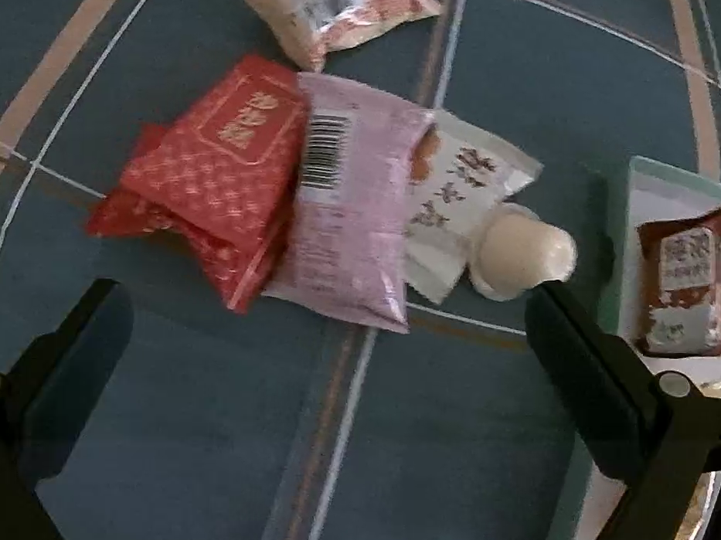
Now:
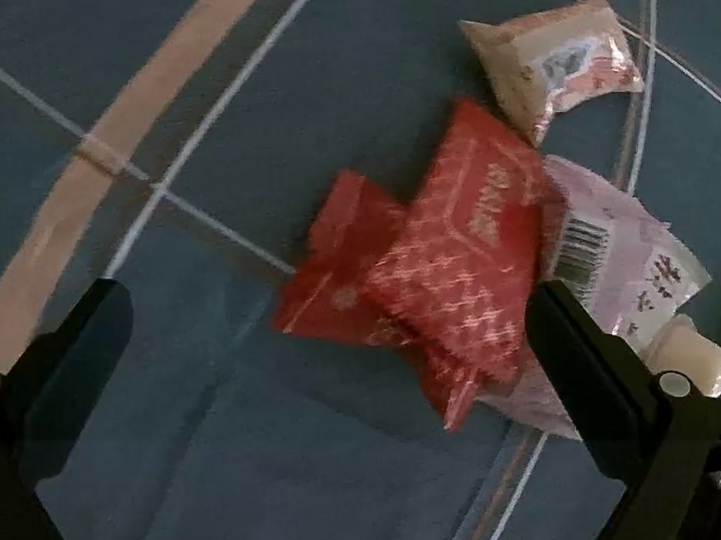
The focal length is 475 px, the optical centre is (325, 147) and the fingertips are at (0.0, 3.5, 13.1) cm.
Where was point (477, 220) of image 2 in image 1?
[229, 130]
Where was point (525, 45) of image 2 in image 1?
out of view
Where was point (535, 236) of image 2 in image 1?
[295, 138]
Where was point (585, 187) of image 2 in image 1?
[336, 91]
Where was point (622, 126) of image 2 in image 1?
[425, 49]
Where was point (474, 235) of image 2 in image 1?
[222, 140]
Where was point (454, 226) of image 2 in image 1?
[202, 135]
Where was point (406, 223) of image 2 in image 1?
[162, 137]
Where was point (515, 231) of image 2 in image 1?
[271, 136]
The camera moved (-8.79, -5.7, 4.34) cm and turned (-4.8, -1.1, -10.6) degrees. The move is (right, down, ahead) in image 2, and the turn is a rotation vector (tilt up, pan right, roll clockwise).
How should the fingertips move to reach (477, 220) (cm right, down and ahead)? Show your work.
Same point in image 1: (229, 130)
Lens distortion: small
Corrected for the turn = (229, 130) rotated by (4.8, 1.1, 10.6) degrees = (246, 74)
Shift in x = 246 - 477 = -231 px
Pixels from centre = 246 - 325 = -79 px
Depth = (focal length × move right - pixels from centre × move ahead) / shift = (475 × (-8.79) - (-79) × 4.34) / (-231) = (-4175.25 - (-342.86)) / (-231) = -3832.39 / (-231) = 16.6 cm
Right of the camera ≈ 5.6 cm
Down from the camera ≈ 2.7 cm
Offset = (right, down, depth) - fingertips = (5.6, 2.7, 16.6) - (0.0, 3.5, 13.1) = (5.6, -0.8, 3.5) cm
Between the fingers? no
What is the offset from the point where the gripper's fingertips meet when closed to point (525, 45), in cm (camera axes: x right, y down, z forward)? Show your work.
Same point in image 1: out of view, so can't triangulate
Estimated depth ≈ 19.7 cm
Right of the camera ≈ 9.0 cm
Down from the camera ≈ -4.6 cm
Offset = (right, down, depth) - fingertips = (9.0, -4.6, 19.7) - (0.0, 3.5, 13.1) = (9.0, -8.1, 6.6) cm
Between the fingers? no
